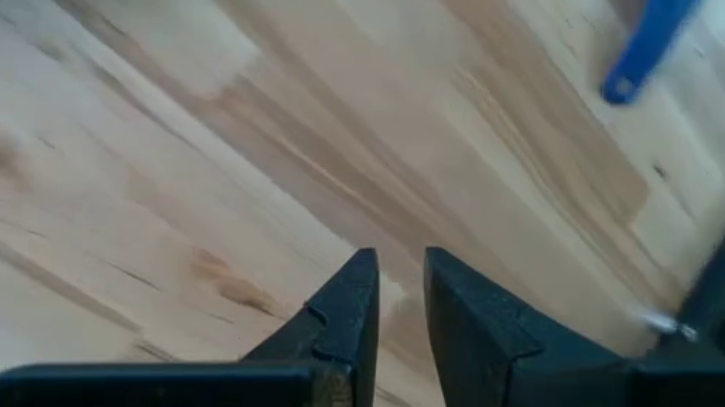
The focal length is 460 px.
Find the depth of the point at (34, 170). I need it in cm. roughly 18.6 cm
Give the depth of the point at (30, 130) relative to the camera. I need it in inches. roughly 7.2 in
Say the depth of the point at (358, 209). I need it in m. roughly 0.243 m
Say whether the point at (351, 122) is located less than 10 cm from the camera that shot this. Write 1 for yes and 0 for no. 0
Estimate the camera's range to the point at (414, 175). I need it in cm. roughly 25.3 cm
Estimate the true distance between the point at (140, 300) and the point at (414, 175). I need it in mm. roughly 149 mm
